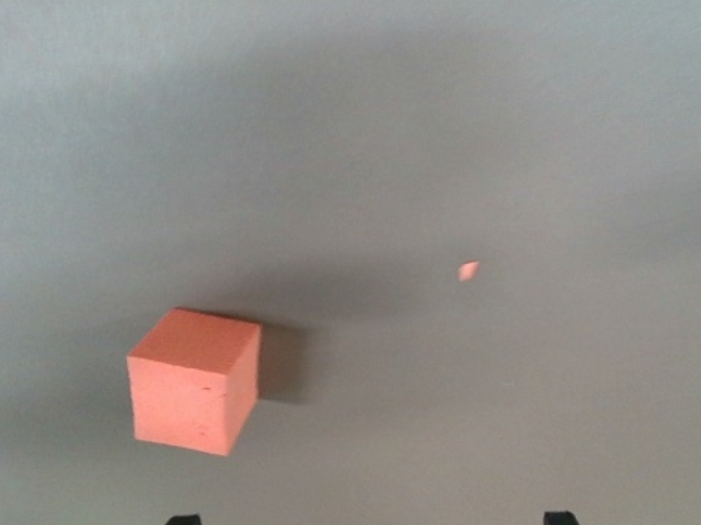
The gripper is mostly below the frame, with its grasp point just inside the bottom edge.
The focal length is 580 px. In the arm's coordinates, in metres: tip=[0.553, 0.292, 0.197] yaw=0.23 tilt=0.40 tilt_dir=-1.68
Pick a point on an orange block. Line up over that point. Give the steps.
Orange block: at (193, 382)
Where the gripper would land: (436, 254)
Gap right in the image ≈ -0.133 m
Gap up in the image ≈ -0.060 m
Image right, in the arm's axes = (cos(yaw), sin(yaw)) = (cos(0.23), sin(0.23)) = (0.974, 0.228)
Image up, in the arm's axes = (-sin(yaw), cos(yaw)) = (-0.228, 0.974)
Move = gap right × image right + gap up × image up = -0.133 × (0.974, 0.228) + (-0.060) × (-0.228, 0.974) = (-0.116, -0.089) m
New position = tip + move = (0.553, 0.292) + (-0.116, -0.089) = (0.437, 0.203) m
Length of the move = √((-0.116)² + (-0.089)²) = 0.146 m
Lined up already (within 0.02 m)? 0.146 ≥ 0.02, so no
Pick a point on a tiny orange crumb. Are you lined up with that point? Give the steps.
Tiny orange crumb: at (469, 270)
Where the gripper would land: (436, 254)
Gap right in the image ≈ 0.019 m
Gap up in the image ≈ -0.010 m
Image right, in the arm's axes = (cos(yaw), sin(yaw)) = (cos(0.23), sin(0.23)) = (0.974, 0.228)
Image up, in the arm's axes = (-sin(yaw), cos(yaw)) = (-0.228, 0.974)
Move = gap right × image right + gap up × image up = 0.019 × (0.974, 0.228) + (-0.010) × (-0.228, 0.974) = (0.021, -0.005) m
New position = tip + move = (0.553, 0.292) + (0.021, -0.005) = (0.574, 0.287) m
Length of the move = √(0.021² + (-0.005)²) = 0.022 m
Lined up (within 0.02 m)? 0.022 ≥ 0.02, so no
